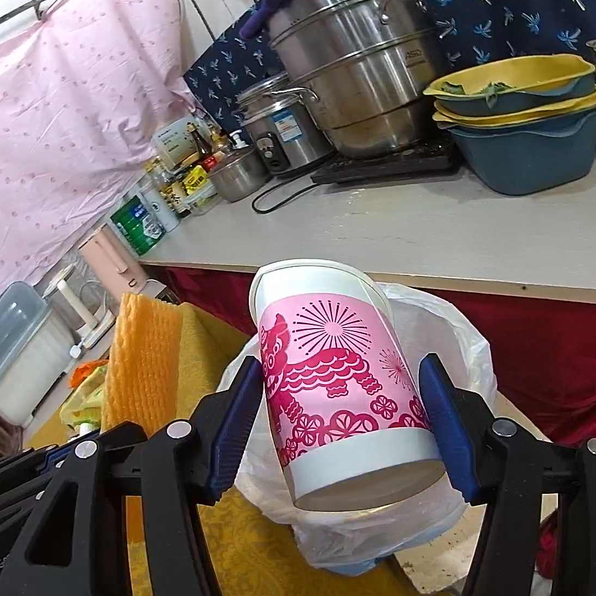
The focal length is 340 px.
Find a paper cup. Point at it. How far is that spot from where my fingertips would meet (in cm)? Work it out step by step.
Where the fingertips would meet: at (345, 372), depth ≈ 12.9 cm
Paper cup: at (353, 438), depth ≈ 8.3 cm
Forward = object depth - fingertip depth = 8.3 - 12.9 = -4.6 cm
Right of the fingertips ≈ 0.2 cm
Down from the fingertips ≈ 0.6 cm
Total distance = sqrt(forward^2 + right^2 + down^2) = sqrt((-4.6)^2 + 0.2^2 + 0.6^2) = 4.6 cm
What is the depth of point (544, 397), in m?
0.526
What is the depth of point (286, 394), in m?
0.098
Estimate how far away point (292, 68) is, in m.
0.477
